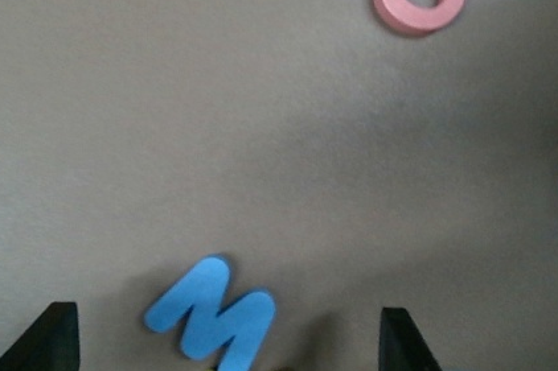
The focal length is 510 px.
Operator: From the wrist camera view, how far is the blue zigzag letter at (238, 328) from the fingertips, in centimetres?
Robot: 0.5
